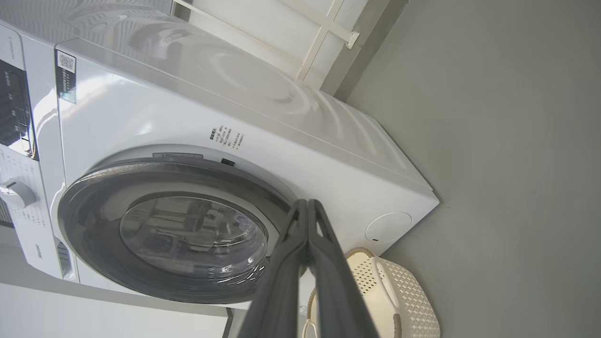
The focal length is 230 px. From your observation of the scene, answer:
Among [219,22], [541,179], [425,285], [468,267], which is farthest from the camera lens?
[219,22]

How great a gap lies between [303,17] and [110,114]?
875mm

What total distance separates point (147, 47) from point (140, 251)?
16.29 inches

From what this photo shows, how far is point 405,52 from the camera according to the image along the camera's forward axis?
764 mm

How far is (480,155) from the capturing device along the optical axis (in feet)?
1.439

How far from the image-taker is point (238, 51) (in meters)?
0.582

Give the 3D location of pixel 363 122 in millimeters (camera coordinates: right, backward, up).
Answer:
(173, -635, 127)

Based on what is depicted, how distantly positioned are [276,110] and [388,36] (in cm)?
74.3

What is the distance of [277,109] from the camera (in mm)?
416

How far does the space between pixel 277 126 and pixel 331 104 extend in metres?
0.298

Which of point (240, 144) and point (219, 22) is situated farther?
point (219, 22)

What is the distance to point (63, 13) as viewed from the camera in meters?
0.315

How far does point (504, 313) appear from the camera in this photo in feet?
1.081

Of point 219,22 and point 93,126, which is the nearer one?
point 93,126

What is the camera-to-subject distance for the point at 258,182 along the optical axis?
1.149 feet

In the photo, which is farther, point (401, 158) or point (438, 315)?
point (401, 158)

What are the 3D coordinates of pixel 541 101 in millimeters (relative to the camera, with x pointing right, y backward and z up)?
(402, -367, 113)

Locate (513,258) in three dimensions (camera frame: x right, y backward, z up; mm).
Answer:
(326, -342, -137)

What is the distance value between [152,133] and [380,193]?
0.388 m

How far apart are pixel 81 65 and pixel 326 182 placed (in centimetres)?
37.2

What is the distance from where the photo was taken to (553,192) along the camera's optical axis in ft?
1.048

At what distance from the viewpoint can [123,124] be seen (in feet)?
1.031

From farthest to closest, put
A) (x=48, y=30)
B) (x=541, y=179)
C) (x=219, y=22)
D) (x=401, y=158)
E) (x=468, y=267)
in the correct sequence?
(x=219, y=22) → (x=401, y=158) → (x=468, y=267) → (x=541, y=179) → (x=48, y=30)
